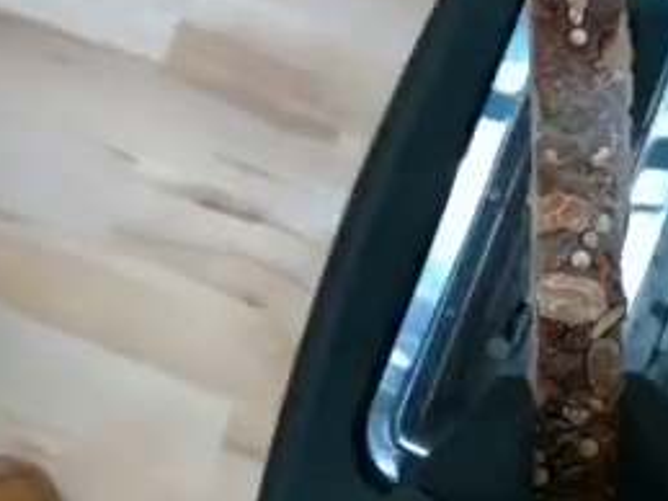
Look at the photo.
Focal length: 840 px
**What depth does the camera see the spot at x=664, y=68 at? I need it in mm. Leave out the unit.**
201

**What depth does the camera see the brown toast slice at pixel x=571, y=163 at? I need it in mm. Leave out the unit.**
91

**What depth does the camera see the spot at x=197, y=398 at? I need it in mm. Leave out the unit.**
392

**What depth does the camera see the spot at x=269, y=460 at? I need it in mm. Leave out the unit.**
214

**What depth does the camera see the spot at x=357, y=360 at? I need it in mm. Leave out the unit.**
205

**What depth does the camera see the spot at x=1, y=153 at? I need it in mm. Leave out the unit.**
432

